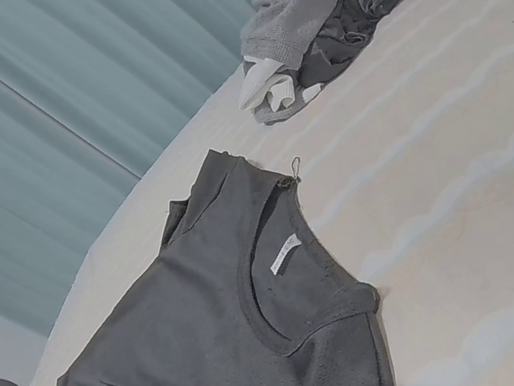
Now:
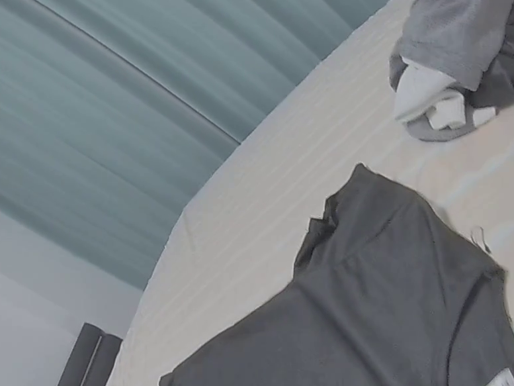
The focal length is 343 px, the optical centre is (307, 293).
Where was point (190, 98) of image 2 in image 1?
[93, 138]
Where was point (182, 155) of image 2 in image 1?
[87, 196]
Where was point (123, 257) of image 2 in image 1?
[33, 307]
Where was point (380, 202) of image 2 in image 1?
[226, 173]
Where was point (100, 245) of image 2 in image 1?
[10, 295]
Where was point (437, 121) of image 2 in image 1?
[275, 103]
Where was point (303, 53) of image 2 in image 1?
[197, 89]
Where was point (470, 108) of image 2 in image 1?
[299, 87]
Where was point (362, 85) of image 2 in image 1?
[236, 102]
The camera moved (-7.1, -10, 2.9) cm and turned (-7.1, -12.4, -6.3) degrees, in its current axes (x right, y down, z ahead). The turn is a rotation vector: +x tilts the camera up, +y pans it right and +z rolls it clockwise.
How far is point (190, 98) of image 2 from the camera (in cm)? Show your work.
Same point in image 1: (93, 138)
Lens distortion: too large to triangulate
Estimated depth ~ 151.2 cm
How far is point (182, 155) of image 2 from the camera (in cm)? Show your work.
Same point in image 1: (87, 196)
Lens distortion: too large to triangulate
Estimated depth ~ 176.3 cm
